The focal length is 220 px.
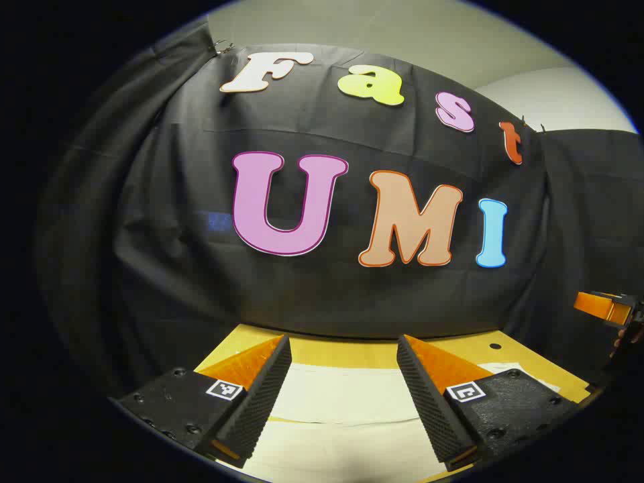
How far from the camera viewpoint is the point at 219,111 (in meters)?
0.419

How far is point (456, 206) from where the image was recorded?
448 millimetres

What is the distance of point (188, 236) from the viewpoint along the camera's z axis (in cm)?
48.4

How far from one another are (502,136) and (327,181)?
0.570 metres

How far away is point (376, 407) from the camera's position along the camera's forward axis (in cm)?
27.6

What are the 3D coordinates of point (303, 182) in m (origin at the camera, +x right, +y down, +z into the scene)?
(-0.042, -0.144, 0.448)

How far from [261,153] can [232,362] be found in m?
0.457

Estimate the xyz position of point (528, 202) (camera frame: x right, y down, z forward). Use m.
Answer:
(0.631, -0.147, 0.420)

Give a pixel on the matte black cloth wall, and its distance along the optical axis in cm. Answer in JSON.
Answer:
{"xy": [349, 281], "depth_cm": 49.6}

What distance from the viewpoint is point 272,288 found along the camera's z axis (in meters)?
0.508

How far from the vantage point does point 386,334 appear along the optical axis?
531 millimetres

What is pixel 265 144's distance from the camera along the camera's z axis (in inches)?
16.98

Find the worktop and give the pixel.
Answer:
(335, 352)

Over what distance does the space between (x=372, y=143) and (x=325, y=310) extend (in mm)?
470

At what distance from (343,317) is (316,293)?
0.108m

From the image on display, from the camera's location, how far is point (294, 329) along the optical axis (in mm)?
542

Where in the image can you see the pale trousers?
[349, 416]
